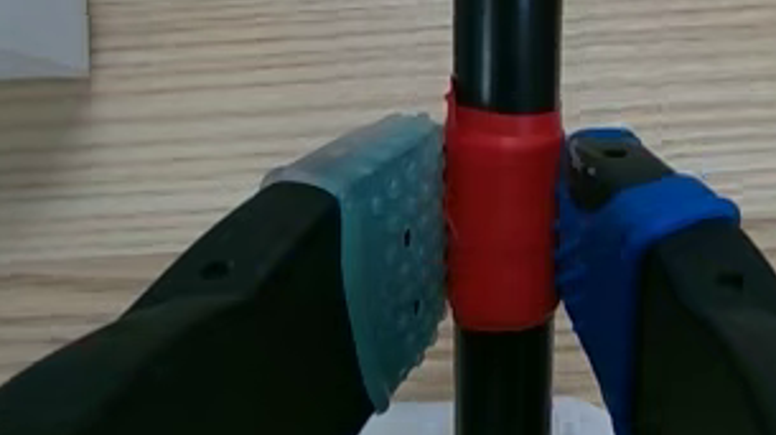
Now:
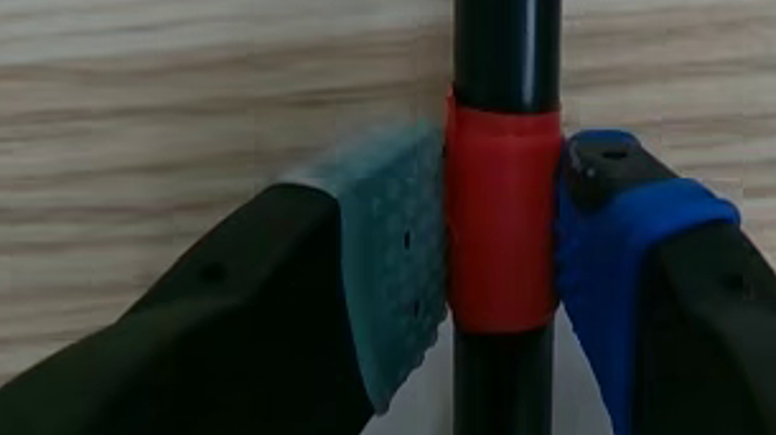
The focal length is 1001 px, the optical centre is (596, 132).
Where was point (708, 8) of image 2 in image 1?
hidden
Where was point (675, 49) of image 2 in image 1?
hidden
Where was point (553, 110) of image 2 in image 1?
on the gripper
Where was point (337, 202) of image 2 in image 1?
on the gripper
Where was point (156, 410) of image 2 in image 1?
on the gripper
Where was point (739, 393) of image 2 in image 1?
on the gripper
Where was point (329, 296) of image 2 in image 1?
on the gripper
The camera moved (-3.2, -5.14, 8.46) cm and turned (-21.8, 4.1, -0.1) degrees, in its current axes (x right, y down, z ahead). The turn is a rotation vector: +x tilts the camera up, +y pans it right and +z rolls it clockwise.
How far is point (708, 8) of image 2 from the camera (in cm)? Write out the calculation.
Same point in image 1: hidden, so can't triangulate
Depth by eye ≈ 14.2 cm
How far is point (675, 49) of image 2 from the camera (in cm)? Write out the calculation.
Same point in image 1: hidden, so can't triangulate
Depth by eye ≈ 14.3 cm
